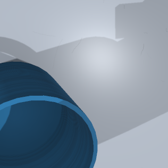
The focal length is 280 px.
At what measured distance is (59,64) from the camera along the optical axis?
241 millimetres

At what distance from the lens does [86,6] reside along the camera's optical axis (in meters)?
0.234

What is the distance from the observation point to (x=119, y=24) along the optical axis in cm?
25.0

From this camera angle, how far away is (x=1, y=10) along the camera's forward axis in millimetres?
210

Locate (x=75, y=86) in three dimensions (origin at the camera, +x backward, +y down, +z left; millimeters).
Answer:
(-253, 2, 8)

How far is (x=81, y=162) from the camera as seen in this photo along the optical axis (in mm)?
201

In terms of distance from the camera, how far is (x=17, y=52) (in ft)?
0.736

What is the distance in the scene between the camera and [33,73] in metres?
0.202

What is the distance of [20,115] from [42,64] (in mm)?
48

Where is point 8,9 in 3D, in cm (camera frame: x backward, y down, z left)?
(-21.2, -5.6, 5.7)

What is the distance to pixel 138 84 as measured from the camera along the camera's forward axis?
0.279 metres
